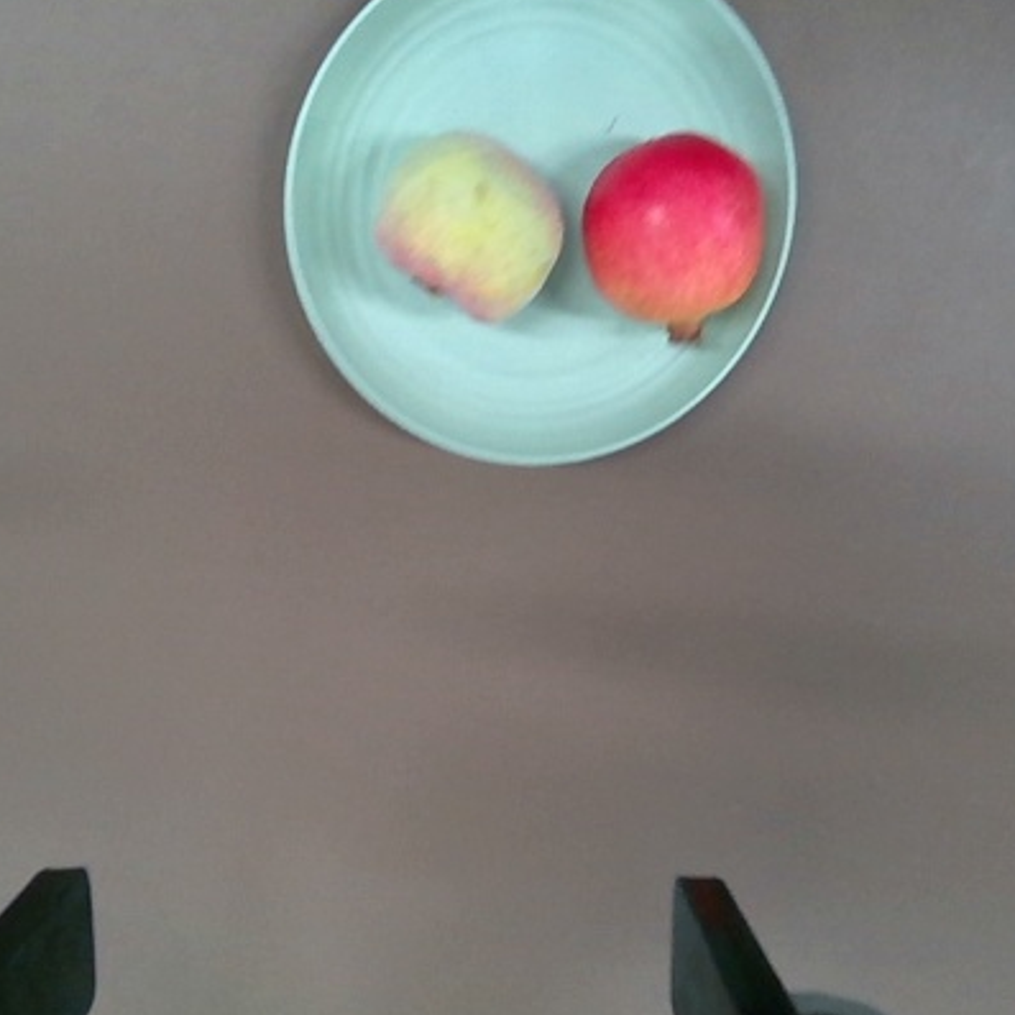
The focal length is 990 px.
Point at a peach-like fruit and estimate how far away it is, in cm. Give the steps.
Position in the image: (471, 223)
Opposite edges: (394, 171), (547, 273)
Apparent size = √((547 - 394)² + (273 - 171)²) = 184 px
Real size ≈ 7.8 cm
Distance from the camera = focal length · real size / apparent size = 990 · 7.8 / 184 = 42.0 cm
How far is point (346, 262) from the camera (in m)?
0.458
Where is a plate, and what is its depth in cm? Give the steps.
Position in the image: (527, 24)
Opposite edges: (285, 196), (796, 196)
Apparent size = 796 - 285 = 511 px
Real size ≈ 22.6 cm
Distance from the camera = focal length · real size / apparent size = 990 · 22.6 / 511 = 43.8 cm
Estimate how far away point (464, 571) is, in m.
0.520
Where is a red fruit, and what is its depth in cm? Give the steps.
Position in the image: (673, 233)
Opposite edges: (607, 298), (745, 161)
Apparent size = √((745 - 607)² + (298 - 161)²) = 194 px
Real size ≈ 7.7 cm
Distance from the camera = focal length · real size / apparent size = 990 · 7.7 / 194 = 39.3 cm
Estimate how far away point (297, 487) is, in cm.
50.2
